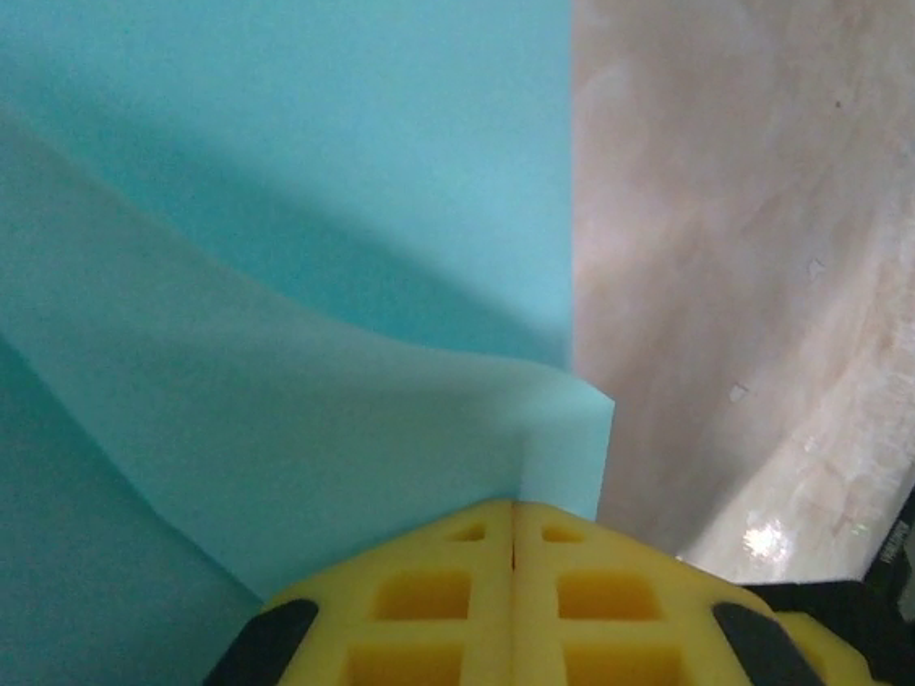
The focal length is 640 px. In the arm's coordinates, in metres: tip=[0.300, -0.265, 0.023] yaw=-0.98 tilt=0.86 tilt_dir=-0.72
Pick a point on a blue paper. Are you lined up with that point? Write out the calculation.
Blue paper: at (341, 111)
Going straight down, the gripper lands at: (473, 512)
Error right in the picture ≈ -0.020 m
Error up in the picture ≈ 0.059 m
Picture right, in the arm's axes = (cos(yaw), sin(yaw)) = (cos(-0.98), sin(-0.98)) = (0.557, -0.830)
Picture up, in the arm's axes = (-sin(yaw), cos(yaw)) = (0.830, 0.557)
Move = error right × picture right + error up × picture up = -0.020 × (0.557, -0.830) + 0.059 × (0.830, 0.557) = (0.038, 0.049) m
Target = tip + move = (0.300, -0.265) + (0.038, 0.049) = (0.338, -0.216) m
Length of the move = √(0.038² + 0.049²) = 0.062 m
Lined up (within 0.02 m)? 0.062 ≥ 0.02, so no
